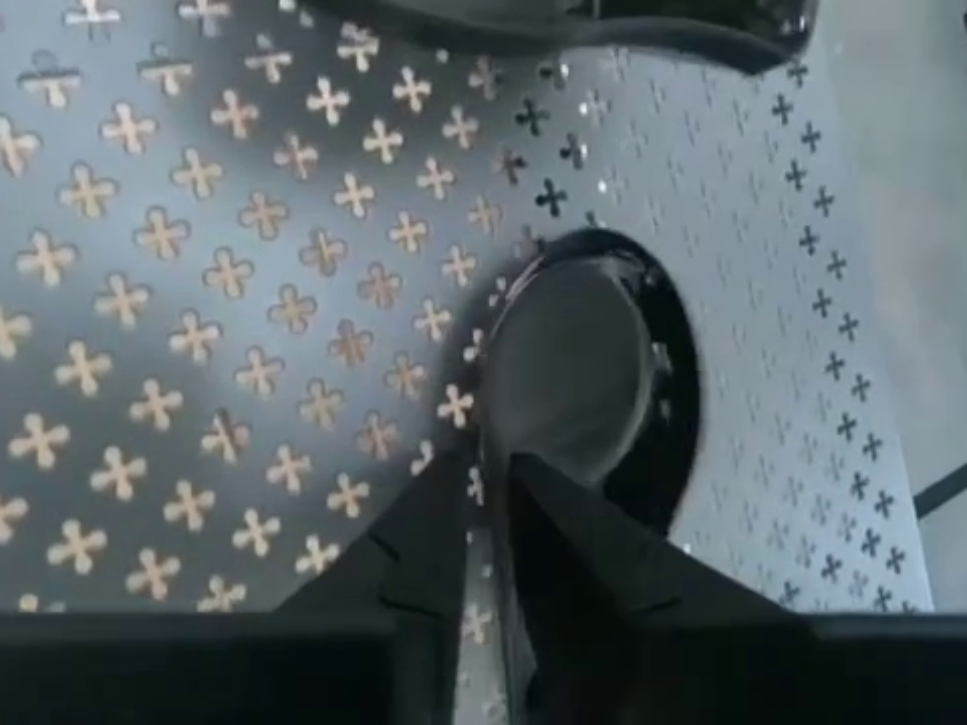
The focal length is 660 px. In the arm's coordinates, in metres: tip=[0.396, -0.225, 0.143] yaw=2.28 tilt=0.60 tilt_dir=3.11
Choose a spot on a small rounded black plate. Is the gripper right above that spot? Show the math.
Small rounded black plate: at (589, 383)
Going straight down, the gripper lands at: (454, 470)
Error right in the picture ≈ 0.029 m
Error up in the picture ≈ 0.016 m
Picture right, in the arm's axes = (cos(yaw), sin(yaw)) = (cos(2.28), sin(2.28)) = (-0.651, 0.759)
Picture up, in the arm's axes = (-sin(yaw), cos(yaw)) = (-0.759, -0.651)
Move = error right × picture right + error up × picture up = 0.029 × (-0.651, 0.759) + 0.016 × (-0.759, -0.651) = (-0.031, 0.012) m
Target = tip + move = (0.396, -0.225) + (-0.031, 0.012) = (0.365, -0.213) m
Distance to move = √((-0.031)² + 0.012²) = 0.033 m
Lined up (within 0.02 m)? 0.033 ≥ 0.02, so no
